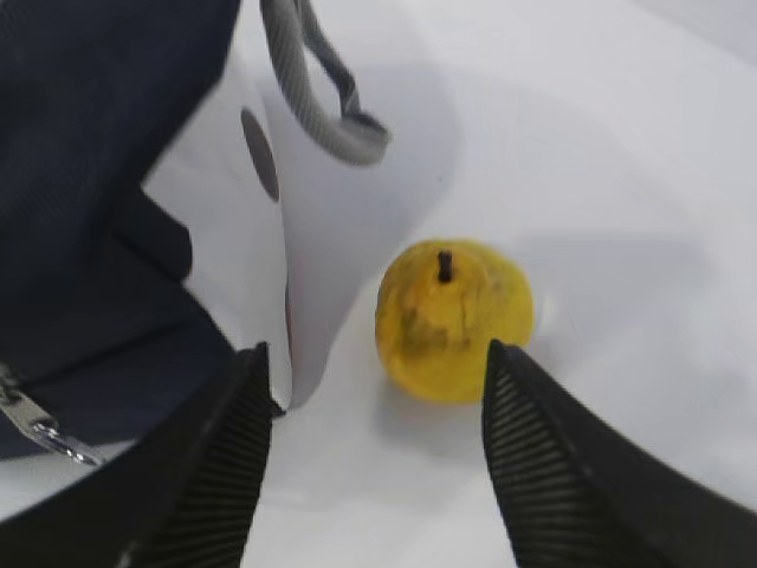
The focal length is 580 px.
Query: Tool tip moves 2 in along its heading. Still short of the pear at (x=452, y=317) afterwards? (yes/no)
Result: yes
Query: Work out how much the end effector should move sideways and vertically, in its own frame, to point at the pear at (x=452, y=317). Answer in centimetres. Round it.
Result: right: 3, then down: 3
